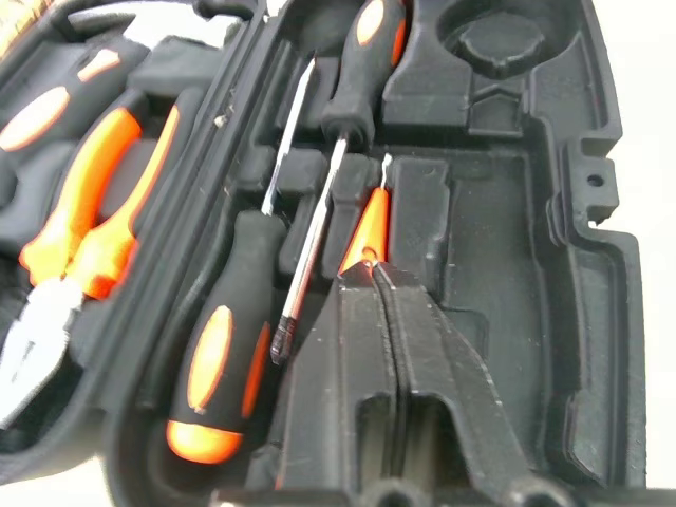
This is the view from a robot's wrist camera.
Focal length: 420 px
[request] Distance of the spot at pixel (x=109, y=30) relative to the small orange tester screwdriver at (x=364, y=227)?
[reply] 0.200 m
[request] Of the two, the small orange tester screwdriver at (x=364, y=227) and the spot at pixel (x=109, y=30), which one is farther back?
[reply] the spot at pixel (x=109, y=30)
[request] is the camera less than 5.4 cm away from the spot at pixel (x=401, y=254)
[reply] no
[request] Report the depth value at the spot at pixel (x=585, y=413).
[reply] 0.105 m
